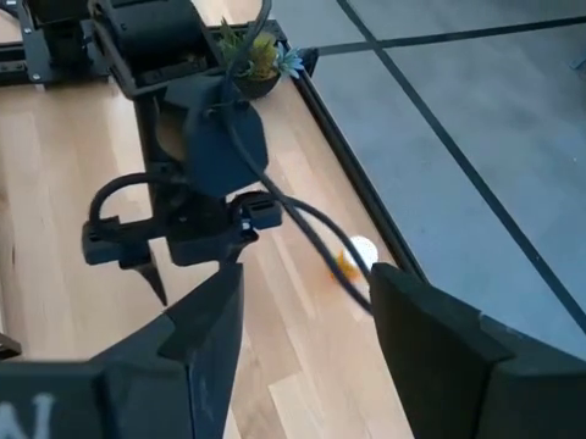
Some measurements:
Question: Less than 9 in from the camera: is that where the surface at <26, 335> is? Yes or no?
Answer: No

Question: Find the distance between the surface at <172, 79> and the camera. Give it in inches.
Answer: Roughly 11.3 in from the viewpoint.

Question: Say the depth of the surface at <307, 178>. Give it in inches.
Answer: Roughly 24.7 in.

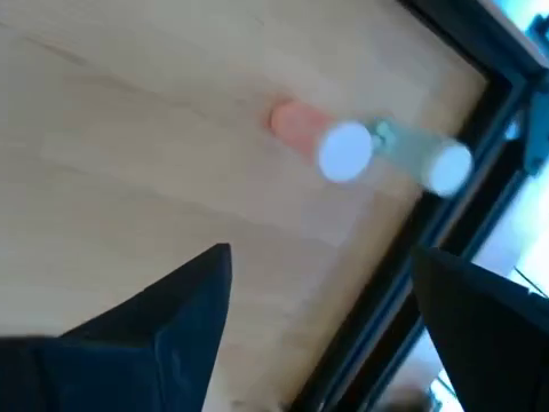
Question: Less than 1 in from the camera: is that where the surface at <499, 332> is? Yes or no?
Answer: No

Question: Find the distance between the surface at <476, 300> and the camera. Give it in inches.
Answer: Roughly 2.8 in from the viewpoint.

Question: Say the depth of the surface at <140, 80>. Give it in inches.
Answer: Roughly 6.8 in.

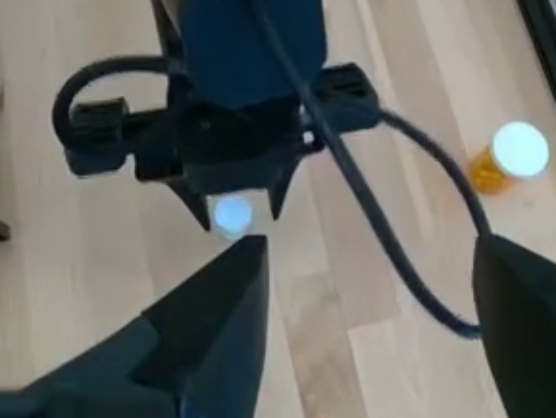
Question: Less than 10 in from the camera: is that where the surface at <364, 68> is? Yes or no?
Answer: No

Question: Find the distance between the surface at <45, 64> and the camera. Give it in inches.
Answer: Roughly 21.0 in from the viewpoint.

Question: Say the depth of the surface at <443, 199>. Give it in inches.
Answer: Roughly 20.9 in.

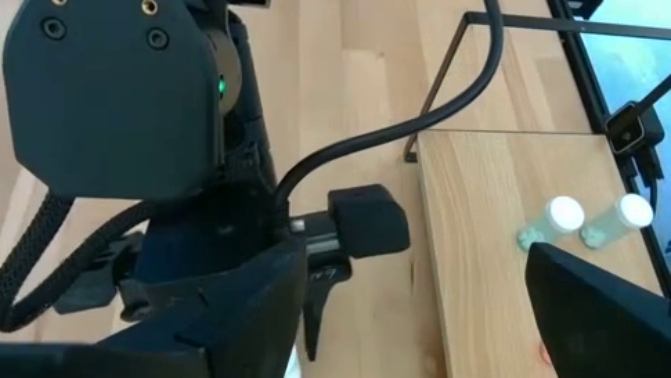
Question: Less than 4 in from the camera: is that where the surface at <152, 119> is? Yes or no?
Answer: No

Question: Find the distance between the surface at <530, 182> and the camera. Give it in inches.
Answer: Roughly 15.4 in from the viewpoint.

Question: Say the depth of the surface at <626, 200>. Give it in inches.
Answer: Roughly 12.6 in.

